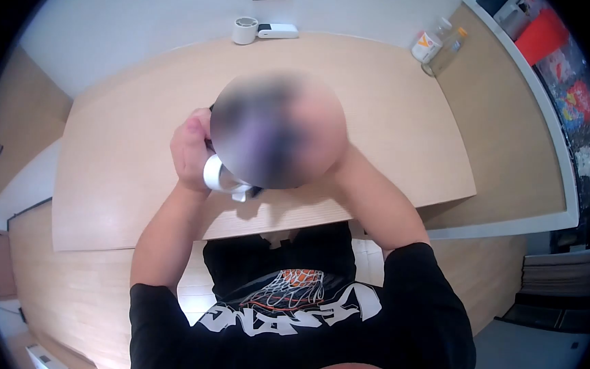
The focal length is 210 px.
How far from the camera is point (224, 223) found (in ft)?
1.065

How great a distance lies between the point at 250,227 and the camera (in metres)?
0.331

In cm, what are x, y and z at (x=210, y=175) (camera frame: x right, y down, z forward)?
(-8.8, -1.1, 20.7)

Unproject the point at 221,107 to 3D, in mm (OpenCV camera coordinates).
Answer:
(-73, -78, 190)

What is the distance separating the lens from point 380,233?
30.6cm

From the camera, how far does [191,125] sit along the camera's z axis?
183 mm

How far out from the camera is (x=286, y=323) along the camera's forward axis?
0.246 m

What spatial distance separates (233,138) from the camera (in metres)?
0.193

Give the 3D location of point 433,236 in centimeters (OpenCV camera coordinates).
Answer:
(43.4, 15.1, 54.1)

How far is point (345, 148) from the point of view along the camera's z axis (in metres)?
0.244

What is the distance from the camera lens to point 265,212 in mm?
341

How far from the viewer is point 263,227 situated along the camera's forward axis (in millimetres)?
334

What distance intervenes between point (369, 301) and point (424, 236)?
5.86 inches
